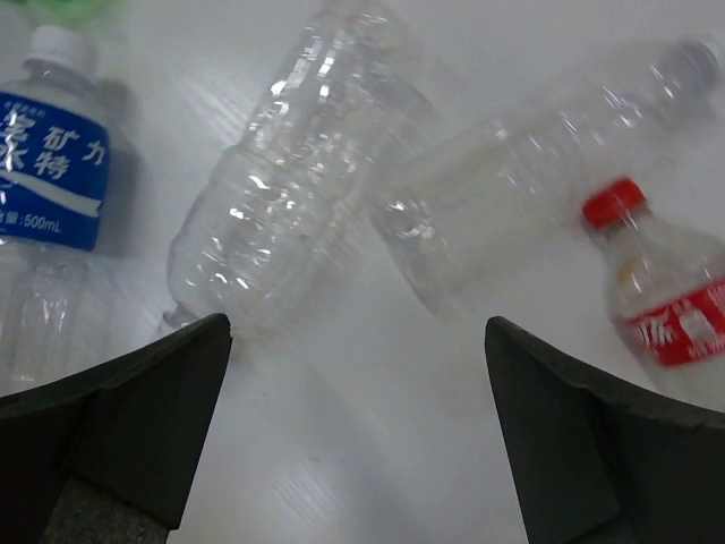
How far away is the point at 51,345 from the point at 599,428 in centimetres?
29.4

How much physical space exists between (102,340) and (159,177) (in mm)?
102

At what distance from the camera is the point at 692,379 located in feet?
0.768

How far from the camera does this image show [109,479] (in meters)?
0.083

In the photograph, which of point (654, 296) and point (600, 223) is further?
point (600, 223)

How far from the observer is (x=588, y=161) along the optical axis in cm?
26.5

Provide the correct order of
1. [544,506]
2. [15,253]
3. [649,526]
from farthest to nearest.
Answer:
[15,253] → [544,506] → [649,526]

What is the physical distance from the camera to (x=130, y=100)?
0.272 m

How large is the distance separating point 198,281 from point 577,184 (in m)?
0.232

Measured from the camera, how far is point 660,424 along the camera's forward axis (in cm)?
6.1

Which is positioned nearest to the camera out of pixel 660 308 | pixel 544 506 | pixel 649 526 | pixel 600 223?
pixel 649 526

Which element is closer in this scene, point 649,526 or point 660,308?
point 649,526

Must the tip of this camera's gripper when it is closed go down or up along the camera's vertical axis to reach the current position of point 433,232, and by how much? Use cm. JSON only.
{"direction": "up", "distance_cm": 4.0}

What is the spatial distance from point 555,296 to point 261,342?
0.570 feet

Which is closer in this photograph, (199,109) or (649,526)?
(649,526)

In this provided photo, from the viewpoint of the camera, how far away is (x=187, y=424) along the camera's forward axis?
117mm

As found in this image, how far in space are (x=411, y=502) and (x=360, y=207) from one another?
172 mm

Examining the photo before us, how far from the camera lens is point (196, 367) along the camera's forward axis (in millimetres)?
123

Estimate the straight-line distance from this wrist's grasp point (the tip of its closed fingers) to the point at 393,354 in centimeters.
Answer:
11.4

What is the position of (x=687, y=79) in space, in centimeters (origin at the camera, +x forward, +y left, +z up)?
(26.8, -19.2, 11.5)

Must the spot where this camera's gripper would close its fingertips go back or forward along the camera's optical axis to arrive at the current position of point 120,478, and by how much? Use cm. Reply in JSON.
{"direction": "back", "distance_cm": 6.2}

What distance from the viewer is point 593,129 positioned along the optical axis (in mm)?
266

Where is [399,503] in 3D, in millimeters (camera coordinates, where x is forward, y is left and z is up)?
(251, -15, -133)

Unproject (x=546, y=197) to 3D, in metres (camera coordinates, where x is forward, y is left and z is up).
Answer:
(0.263, -0.103, 0.042)

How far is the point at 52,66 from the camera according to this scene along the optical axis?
23.0 centimetres

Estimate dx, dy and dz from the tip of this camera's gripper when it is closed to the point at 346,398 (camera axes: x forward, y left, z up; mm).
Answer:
(107, 9, -55)

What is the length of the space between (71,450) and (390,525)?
220 mm
